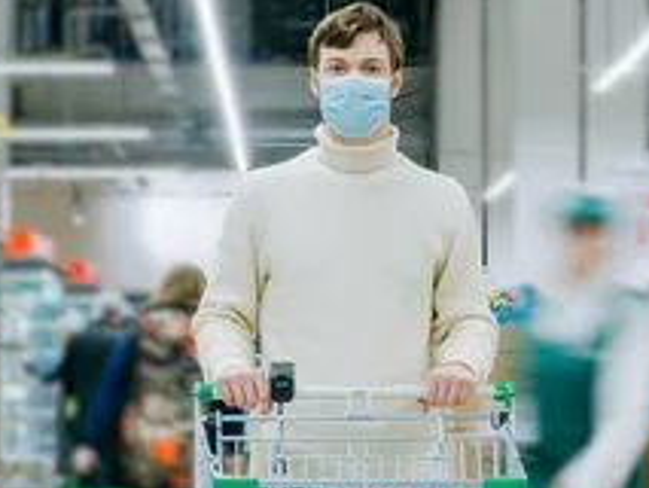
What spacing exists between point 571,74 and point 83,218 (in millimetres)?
11299

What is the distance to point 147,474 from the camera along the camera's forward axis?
397 centimetres

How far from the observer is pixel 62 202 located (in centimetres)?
3040

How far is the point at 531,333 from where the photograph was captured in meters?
1.06

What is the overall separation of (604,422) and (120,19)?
83.4 feet

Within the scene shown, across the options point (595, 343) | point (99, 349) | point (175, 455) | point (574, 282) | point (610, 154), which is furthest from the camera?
point (610, 154)

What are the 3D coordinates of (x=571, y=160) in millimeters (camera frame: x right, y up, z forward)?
(2074, 704, 17738)

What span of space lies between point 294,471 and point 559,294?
283mm

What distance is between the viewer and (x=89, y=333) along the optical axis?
712 centimetres

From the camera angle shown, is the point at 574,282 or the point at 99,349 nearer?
the point at 574,282

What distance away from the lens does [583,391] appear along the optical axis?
5.39 ft

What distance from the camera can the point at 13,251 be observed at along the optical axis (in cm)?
1856

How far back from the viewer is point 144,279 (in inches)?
1025

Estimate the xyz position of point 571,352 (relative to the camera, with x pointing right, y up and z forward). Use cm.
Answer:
(15, -6, 125)

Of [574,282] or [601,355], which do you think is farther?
[601,355]

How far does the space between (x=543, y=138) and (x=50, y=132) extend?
7.43 m

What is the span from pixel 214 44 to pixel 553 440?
0.93 meters

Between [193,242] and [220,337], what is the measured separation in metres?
0.09

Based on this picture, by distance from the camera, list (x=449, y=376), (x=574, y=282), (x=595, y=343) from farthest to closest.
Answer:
1. (x=595, y=343)
2. (x=574, y=282)
3. (x=449, y=376)

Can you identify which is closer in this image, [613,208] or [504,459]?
[504,459]

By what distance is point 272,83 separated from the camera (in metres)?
0.60

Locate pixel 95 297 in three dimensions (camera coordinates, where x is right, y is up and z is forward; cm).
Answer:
(-235, -55, 2185)

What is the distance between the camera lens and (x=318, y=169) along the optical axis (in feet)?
1.90
